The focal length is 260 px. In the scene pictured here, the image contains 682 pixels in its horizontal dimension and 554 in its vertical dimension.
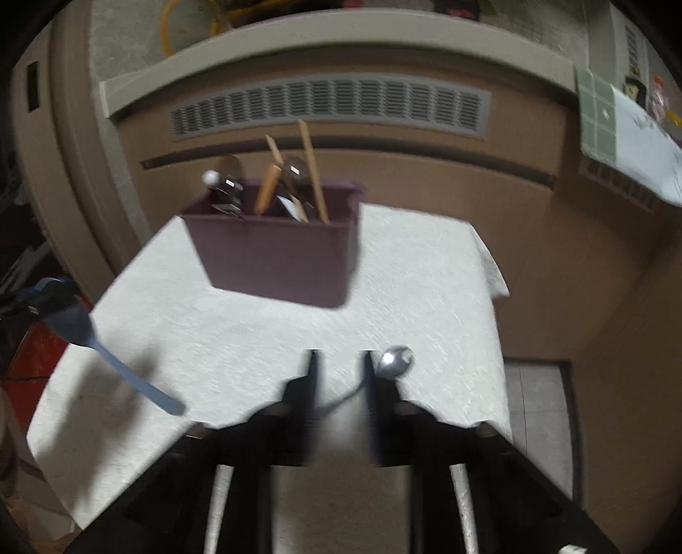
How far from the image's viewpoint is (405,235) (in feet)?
1.246

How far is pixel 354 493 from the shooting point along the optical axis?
0.144m

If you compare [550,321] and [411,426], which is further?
[550,321]

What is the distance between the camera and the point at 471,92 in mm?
282

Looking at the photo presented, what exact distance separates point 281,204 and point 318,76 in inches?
9.26

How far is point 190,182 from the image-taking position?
1.614 ft

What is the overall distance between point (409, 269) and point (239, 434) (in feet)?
0.943

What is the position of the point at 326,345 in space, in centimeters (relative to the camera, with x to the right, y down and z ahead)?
(-1.4, 6.5, 24.5)

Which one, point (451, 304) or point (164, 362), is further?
point (451, 304)

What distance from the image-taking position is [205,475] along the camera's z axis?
0.055 meters

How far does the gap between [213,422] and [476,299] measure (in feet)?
0.998

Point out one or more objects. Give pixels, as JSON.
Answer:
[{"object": "metal spoon", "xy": [394, 362]}]

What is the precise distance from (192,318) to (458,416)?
0.294m

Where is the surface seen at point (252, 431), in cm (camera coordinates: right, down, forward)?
(-2.7, 4.7, 6.7)

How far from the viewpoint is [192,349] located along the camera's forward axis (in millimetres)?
238

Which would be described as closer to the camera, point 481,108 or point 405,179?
point 481,108

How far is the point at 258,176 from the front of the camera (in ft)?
1.507

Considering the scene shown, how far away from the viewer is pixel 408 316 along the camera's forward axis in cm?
26.8
